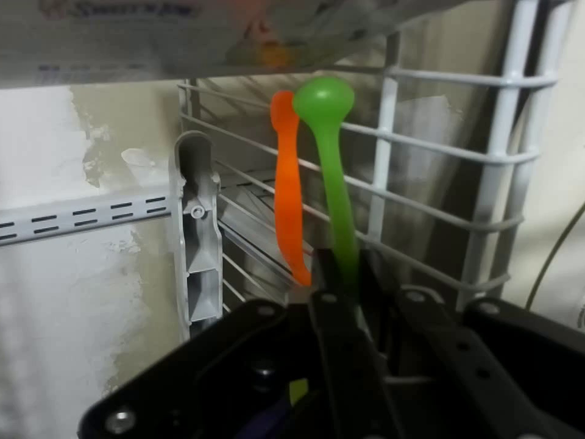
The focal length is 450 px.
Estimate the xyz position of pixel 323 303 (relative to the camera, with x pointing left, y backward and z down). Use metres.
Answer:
(-0.009, -0.124, 0.023)

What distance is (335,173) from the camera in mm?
168

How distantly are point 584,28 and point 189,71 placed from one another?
10.20 inches

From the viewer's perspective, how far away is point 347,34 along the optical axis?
0.508ft

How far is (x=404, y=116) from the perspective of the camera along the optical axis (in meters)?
0.57

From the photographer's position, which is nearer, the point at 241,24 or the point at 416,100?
the point at 241,24

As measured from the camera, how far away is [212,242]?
0.36 m

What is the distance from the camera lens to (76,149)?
1.213 feet

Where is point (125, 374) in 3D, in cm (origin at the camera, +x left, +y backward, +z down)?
(17.5, -45.6, 16.2)

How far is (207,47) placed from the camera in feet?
0.45

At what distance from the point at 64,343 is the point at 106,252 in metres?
0.10

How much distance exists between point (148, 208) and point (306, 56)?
28.1 centimetres

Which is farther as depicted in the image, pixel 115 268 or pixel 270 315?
pixel 115 268

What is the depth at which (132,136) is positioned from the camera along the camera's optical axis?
0.39 m

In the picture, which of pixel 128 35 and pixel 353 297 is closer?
pixel 128 35

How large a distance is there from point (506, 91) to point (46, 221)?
35.4 cm

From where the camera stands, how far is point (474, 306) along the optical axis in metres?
0.12

